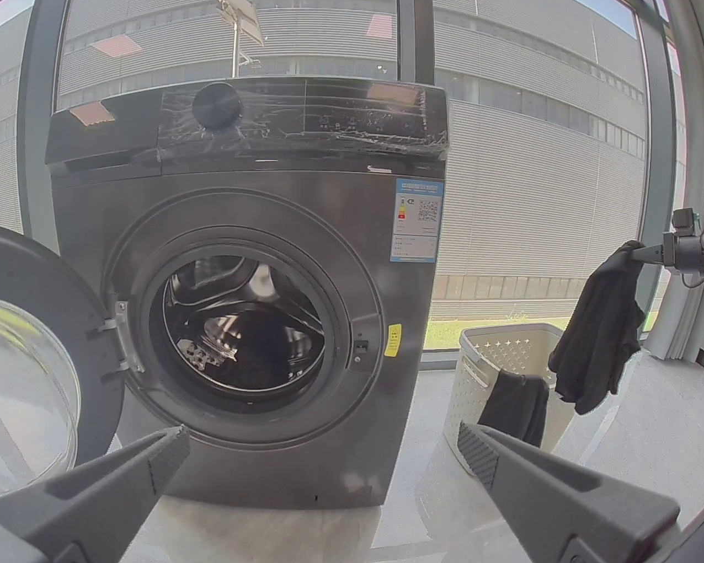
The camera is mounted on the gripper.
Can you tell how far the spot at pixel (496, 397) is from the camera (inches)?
22.7

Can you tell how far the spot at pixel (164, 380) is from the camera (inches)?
16.3

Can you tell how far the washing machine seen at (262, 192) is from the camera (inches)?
13.4

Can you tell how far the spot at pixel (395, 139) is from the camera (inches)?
13.2

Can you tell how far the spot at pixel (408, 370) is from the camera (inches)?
17.9

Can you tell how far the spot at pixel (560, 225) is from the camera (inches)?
45.5

